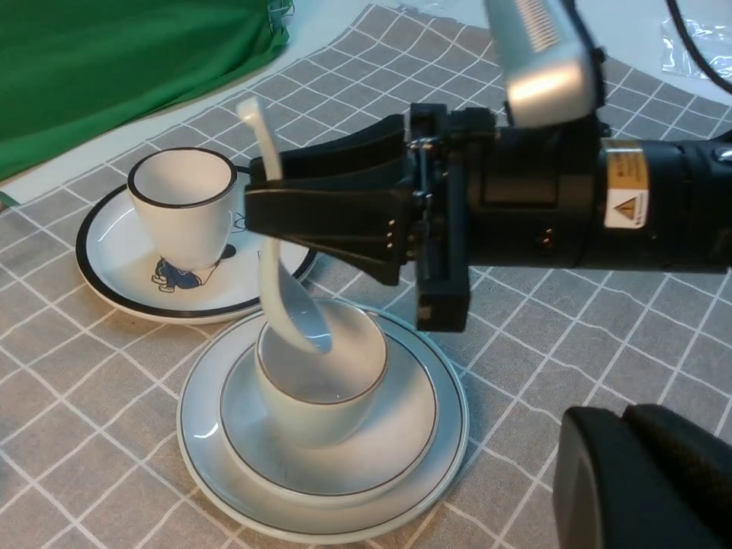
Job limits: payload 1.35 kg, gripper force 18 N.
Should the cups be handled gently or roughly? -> Gently
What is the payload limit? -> 1.35 kg
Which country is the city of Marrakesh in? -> Marrakesh is in Morocco.
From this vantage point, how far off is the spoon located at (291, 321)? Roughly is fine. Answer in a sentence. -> Seen from the camera, the spoon located at (291, 321) lies at a depth of 33 centimetres.
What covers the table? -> A grey cloth with white grid lines
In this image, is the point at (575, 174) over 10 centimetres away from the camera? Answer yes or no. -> Yes
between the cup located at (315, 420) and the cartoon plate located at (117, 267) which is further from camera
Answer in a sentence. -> Between the cartoon plate located at (117, 267) and the cup located at (315, 420), the one that lies farther from the camera is the cartoon plate.
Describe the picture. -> A black robot gripper holds a pale spoon in a cup stacked on two plates, with another cup on a black-rimmed plate behind it.
